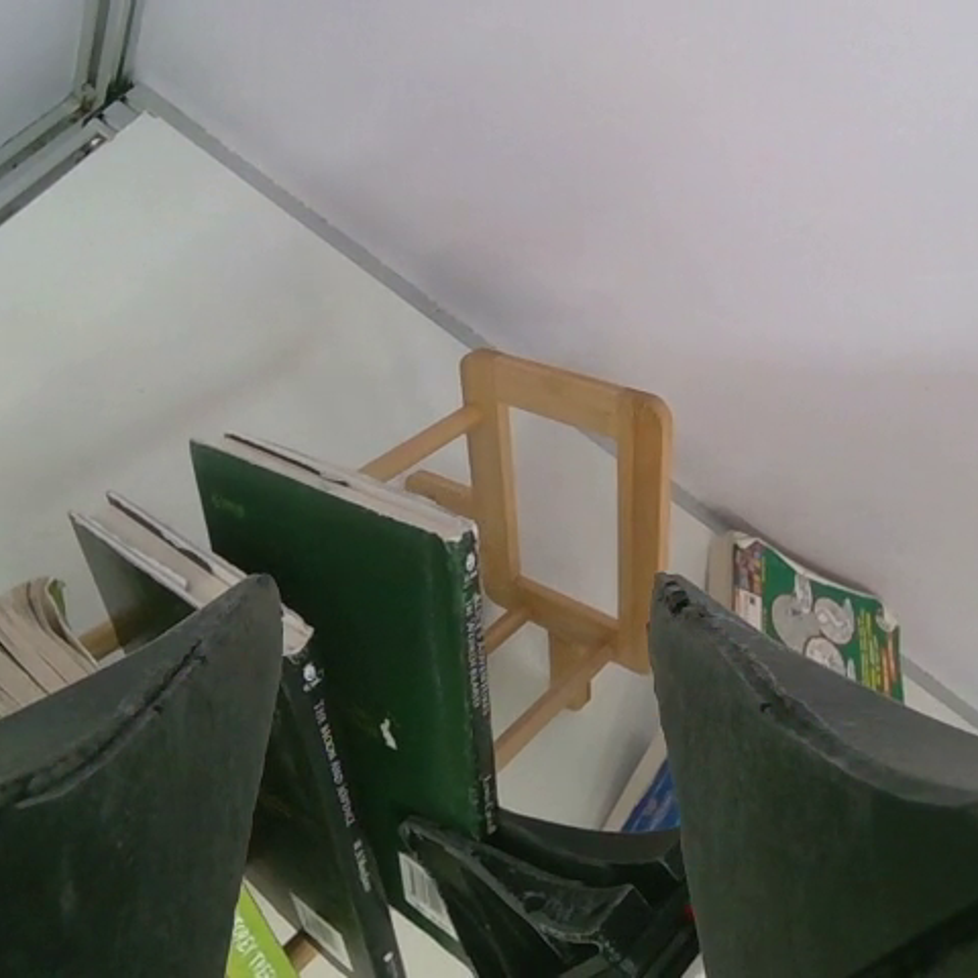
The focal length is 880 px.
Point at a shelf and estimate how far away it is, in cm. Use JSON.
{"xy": [648, 520], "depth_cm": 51.1}
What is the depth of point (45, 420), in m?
0.561
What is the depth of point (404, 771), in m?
0.345
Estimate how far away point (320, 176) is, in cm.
71.7
